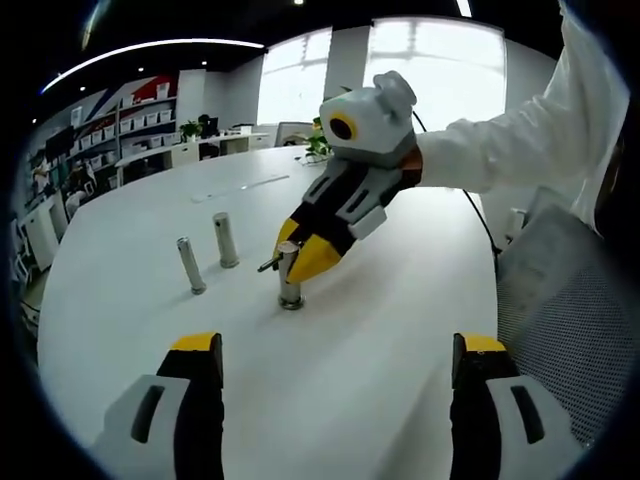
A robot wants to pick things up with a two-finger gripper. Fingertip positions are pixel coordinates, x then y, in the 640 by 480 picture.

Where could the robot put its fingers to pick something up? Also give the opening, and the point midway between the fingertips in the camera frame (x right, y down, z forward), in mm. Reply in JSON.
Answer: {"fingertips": [[170, 262], [211, 267]], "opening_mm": 57, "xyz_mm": [-149, 21, 181]}

